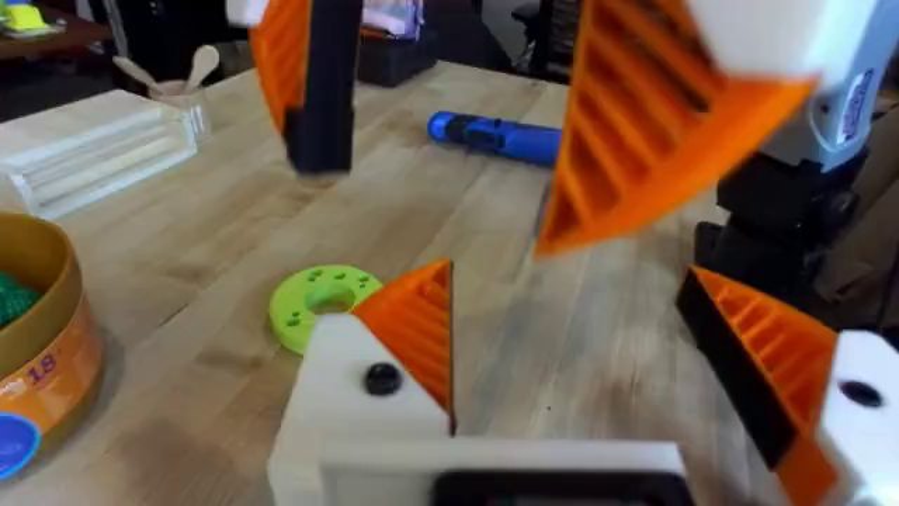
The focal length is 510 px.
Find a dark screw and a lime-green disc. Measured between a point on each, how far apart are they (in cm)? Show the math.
Dark screw: at (382, 377), depth ≈ 11.2 cm
Lime-green disc: at (326, 288), depth ≈ 40.6 cm
Gap across the image ≈ 8.1 cm
Depth gap = 40.6 − 11.2 = 29.4 cm
Distance = √(gap across the image² + depth gap²) = √(8.1² + 29.4²) = 30.5 cm
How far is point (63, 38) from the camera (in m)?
1.279
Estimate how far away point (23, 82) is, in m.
2.817
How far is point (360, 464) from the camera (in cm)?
9.1
